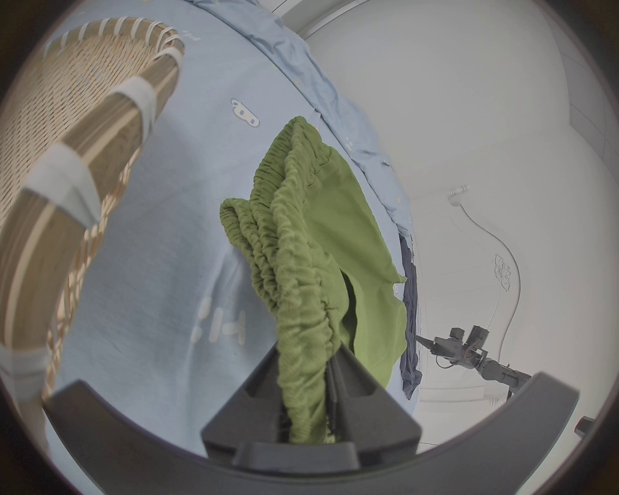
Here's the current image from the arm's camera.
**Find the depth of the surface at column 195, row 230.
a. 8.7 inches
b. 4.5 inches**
b

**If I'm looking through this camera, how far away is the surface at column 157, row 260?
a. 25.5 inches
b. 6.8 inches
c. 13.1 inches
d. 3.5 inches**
d

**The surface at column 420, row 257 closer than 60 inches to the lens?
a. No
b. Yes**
b

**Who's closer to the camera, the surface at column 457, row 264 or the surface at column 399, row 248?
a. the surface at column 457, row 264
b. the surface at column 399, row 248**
b

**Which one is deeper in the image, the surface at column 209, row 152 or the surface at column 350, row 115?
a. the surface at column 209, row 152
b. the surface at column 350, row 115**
b

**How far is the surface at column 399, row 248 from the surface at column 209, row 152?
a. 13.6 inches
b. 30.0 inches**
b

